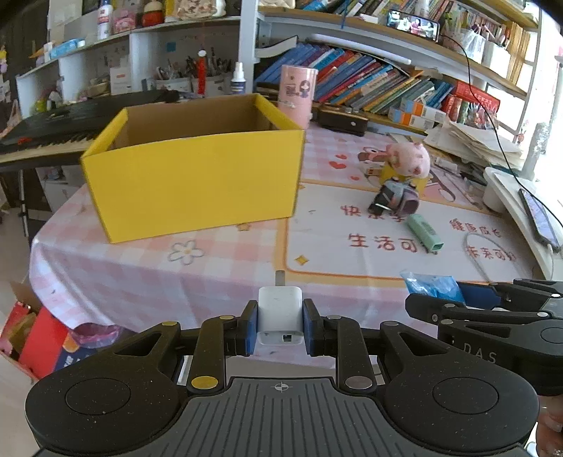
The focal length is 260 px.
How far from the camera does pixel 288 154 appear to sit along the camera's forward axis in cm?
27.6

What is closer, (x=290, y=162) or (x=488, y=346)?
(x=488, y=346)

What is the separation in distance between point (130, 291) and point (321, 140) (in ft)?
1.650

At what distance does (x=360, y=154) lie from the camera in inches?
21.20

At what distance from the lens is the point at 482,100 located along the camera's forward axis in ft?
2.057

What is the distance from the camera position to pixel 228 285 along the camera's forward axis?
26.0 centimetres

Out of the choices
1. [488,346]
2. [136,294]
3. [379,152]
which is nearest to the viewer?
[488,346]

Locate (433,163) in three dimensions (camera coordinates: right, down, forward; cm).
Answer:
(38.3, -20.1, 57.0)

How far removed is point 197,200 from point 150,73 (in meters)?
0.846

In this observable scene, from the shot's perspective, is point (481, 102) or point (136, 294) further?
point (481, 102)

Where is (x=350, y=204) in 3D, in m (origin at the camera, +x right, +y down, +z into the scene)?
(0.101, -0.056, 0.380)

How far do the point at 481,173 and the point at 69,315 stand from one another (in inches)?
40.66

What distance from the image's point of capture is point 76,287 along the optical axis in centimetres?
31.5

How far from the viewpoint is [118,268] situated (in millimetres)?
262

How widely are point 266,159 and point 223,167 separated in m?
0.047

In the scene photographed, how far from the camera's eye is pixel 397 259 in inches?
11.90

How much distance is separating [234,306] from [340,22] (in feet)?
2.414

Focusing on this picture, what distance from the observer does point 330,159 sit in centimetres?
49.5

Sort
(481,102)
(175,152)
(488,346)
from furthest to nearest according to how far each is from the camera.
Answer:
(481,102) > (175,152) > (488,346)

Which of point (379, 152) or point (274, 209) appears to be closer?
point (274, 209)

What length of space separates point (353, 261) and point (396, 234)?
0.311ft

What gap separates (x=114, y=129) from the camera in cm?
28.7

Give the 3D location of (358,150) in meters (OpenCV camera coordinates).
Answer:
(0.171, -0.210, 0.556)
